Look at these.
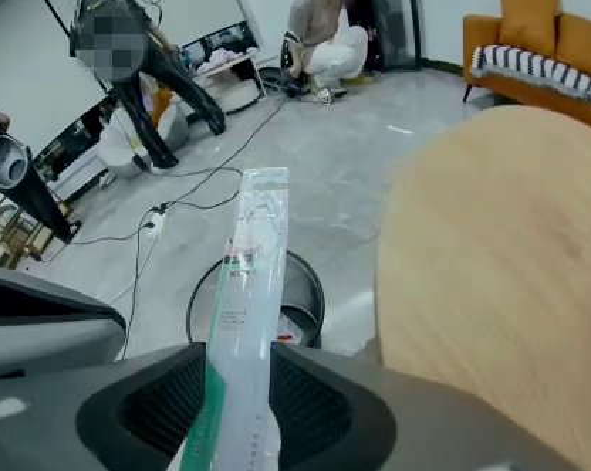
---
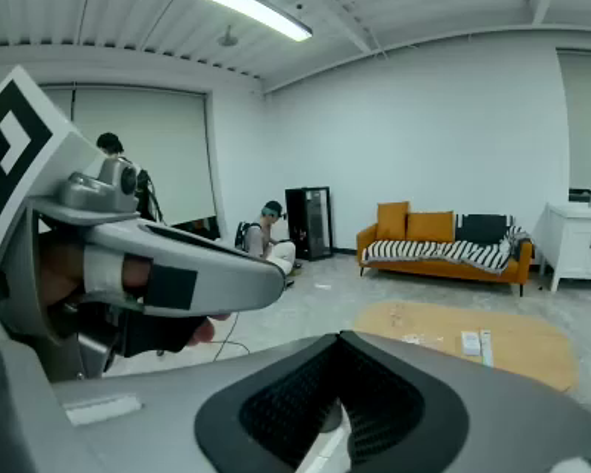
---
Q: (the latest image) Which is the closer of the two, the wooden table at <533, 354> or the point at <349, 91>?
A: the wooden table at <533, 354>
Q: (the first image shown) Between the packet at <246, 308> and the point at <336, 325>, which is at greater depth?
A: the point at <336, 325>
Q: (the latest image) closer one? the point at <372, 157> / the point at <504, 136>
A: the point at <504, 136>
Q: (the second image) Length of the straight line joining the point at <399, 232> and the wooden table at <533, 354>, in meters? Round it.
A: about 1.93 m
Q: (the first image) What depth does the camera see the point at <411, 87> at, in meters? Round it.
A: about 1.39 m
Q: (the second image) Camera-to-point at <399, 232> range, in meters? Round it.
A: about 2.33 m
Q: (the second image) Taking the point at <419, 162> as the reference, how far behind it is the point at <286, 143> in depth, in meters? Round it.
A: about 1.24 m
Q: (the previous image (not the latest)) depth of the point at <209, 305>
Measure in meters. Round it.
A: about 0.38 m
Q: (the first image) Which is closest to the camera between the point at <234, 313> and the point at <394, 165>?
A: the point at <234, 313>
